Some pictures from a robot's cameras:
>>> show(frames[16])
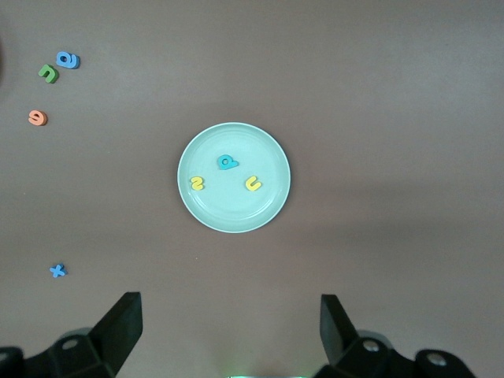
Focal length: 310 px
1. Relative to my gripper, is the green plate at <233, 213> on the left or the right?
Left
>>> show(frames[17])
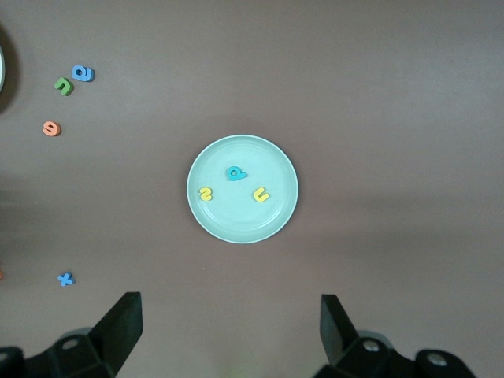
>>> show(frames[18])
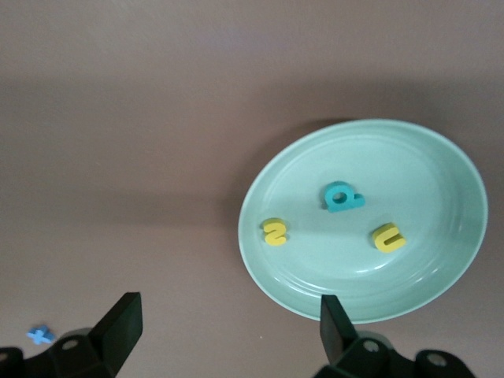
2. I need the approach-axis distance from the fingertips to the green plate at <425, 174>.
Approximately 0.087 m
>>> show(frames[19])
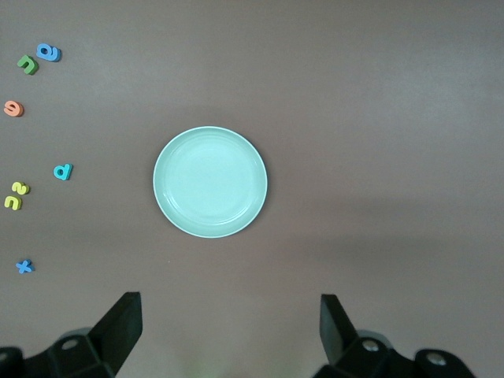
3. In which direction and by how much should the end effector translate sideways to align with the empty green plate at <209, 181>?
0.065 m left
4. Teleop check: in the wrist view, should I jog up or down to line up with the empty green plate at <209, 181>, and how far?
0.030 m up
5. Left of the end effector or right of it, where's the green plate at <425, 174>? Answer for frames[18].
Right
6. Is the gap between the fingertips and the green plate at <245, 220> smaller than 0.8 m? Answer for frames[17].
Yep
